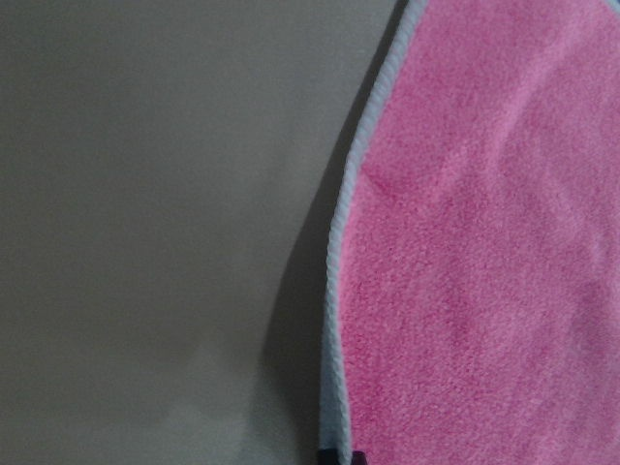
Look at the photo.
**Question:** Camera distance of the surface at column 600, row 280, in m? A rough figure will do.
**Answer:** 0.24

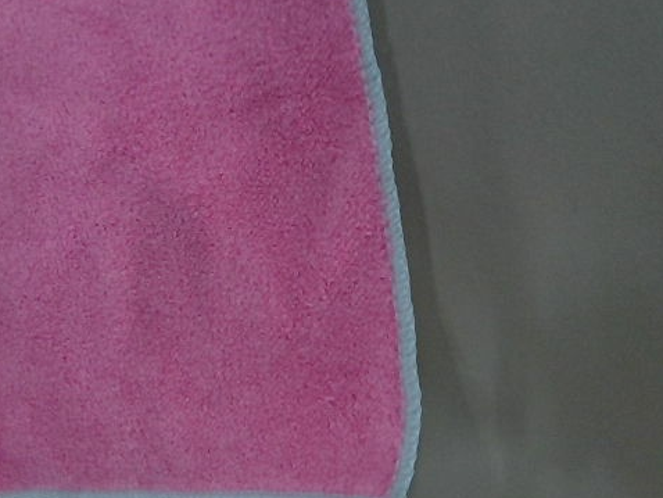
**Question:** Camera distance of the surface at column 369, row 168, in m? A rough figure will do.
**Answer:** 0.19

